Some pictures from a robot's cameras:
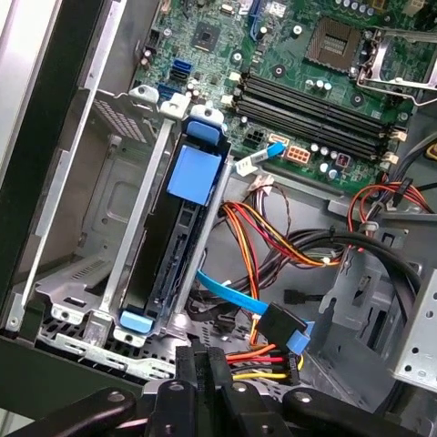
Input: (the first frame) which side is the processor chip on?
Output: Right
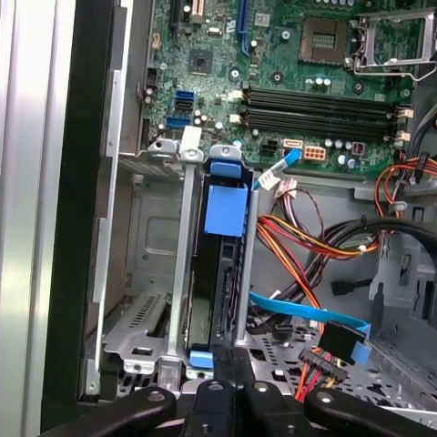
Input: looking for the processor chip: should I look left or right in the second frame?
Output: Right
